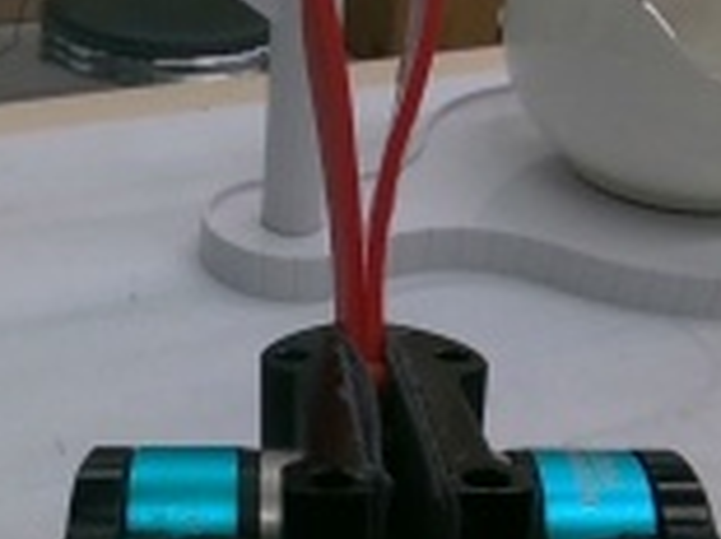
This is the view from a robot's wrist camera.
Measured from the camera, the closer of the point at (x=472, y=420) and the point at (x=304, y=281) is the point at (x=472, y=420).
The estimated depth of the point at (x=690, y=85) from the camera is 315 mm.
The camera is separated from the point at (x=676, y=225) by 353 mm.
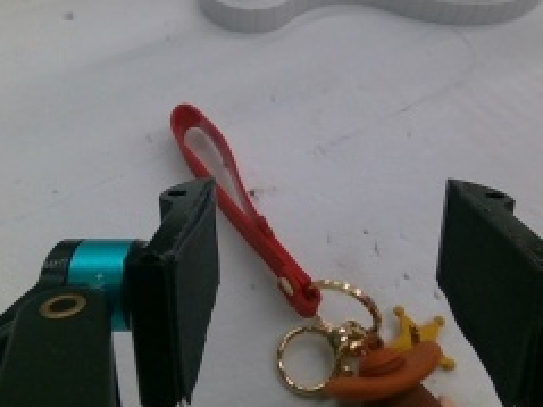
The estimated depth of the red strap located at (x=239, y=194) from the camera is 214 mm.
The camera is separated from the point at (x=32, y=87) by 244 mm.
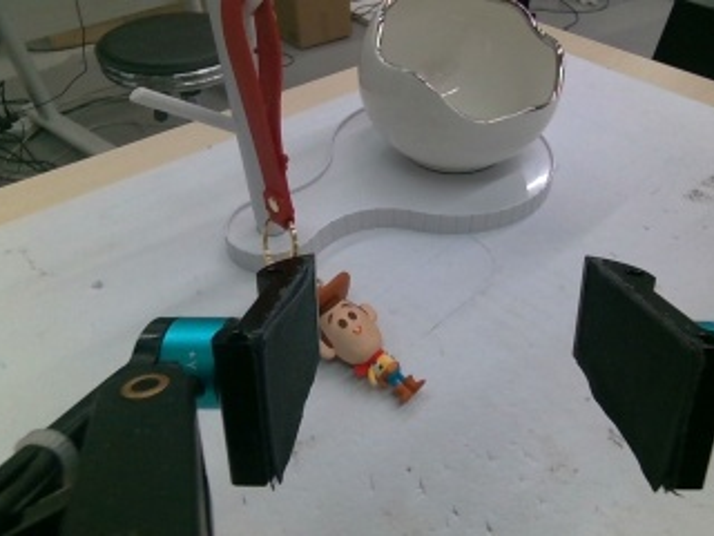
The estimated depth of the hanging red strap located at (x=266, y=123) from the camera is 223 mm.
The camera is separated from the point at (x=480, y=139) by 288 mm.
